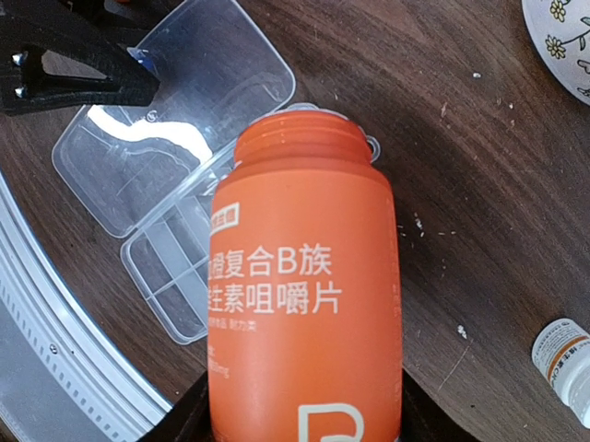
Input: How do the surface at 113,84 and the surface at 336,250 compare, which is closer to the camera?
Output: the surface at 336,250
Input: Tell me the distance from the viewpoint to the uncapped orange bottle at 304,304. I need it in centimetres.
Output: 5.9 cm
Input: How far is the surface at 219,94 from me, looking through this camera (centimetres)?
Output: 14.4 cm
